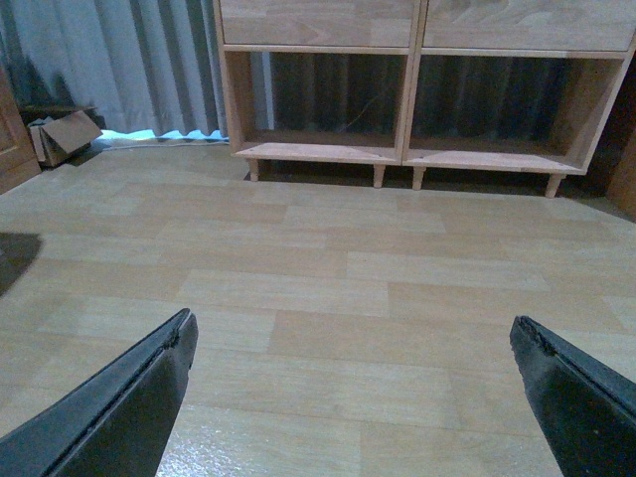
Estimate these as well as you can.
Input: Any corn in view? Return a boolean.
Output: False
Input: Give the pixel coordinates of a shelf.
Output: x=412, y=99
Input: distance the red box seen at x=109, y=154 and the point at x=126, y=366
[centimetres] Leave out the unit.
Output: No red box in view
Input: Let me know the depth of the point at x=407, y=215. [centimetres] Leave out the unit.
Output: 124.3
